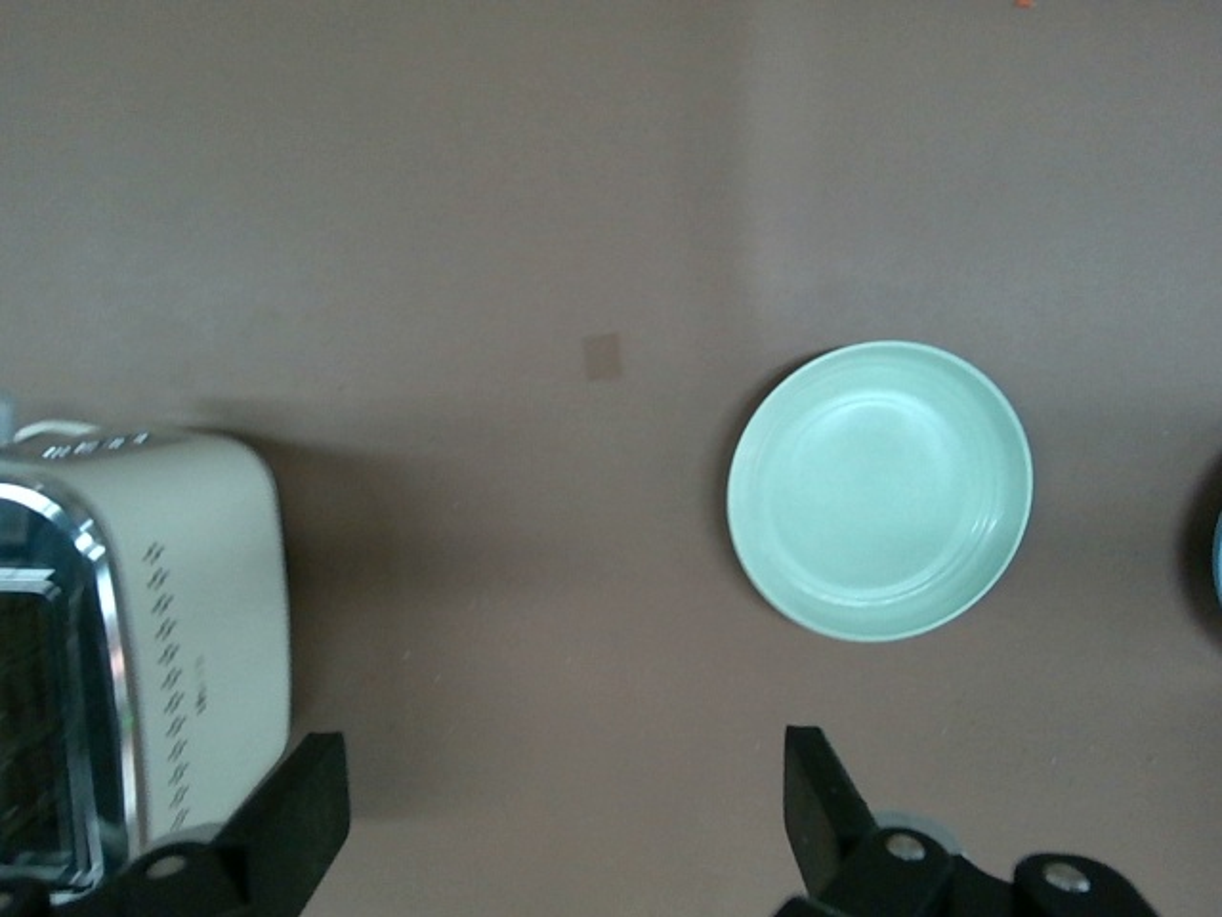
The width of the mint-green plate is 199 mm.
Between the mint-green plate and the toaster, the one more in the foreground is the toaster.
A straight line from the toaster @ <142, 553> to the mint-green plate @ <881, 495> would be 433 mm long.
